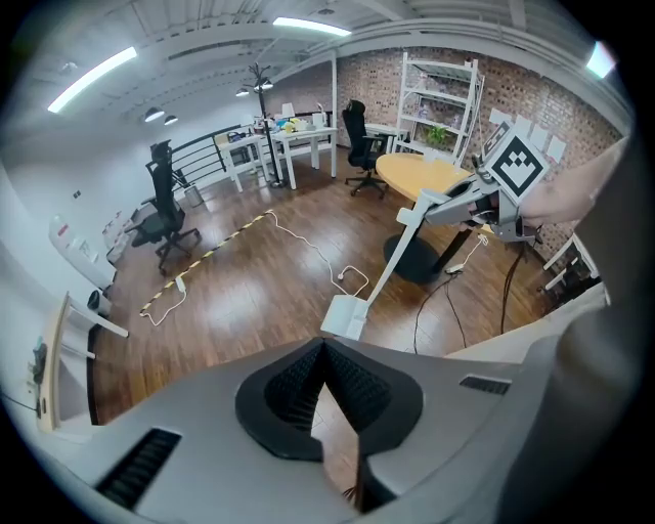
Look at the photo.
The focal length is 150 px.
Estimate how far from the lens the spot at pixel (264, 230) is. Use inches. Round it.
Approximately 60 in.
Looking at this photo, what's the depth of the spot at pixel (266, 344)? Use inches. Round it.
Approximately 34 in.
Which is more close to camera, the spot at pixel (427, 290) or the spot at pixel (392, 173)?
The spot at pixel (392, 173).
